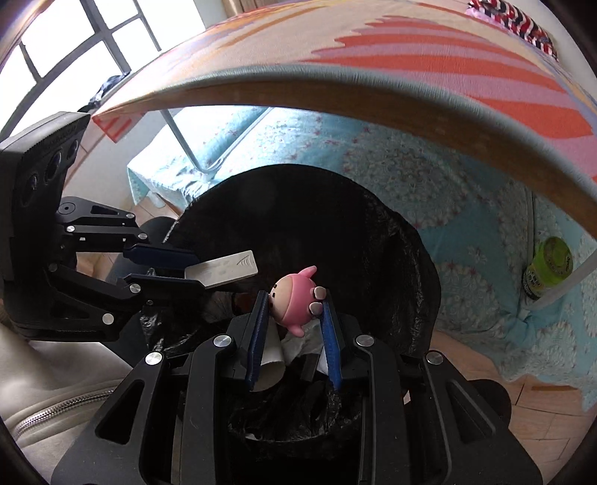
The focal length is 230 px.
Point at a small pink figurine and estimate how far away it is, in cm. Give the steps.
Position in the image: (295, 299)
Edge pixels: (292, 273), (294, 335)
Span in pixels = √((294 − 292)² + (335 − 273)²) = 62 px
True span ≈ 3.2 cm
Distance from the camera = focal length × true span ÷ span in pixels = 230 × 3.2 ÷ 62 = 11.9 cm
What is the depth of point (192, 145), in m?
0.530
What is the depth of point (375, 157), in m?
0.363
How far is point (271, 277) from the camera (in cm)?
29.3
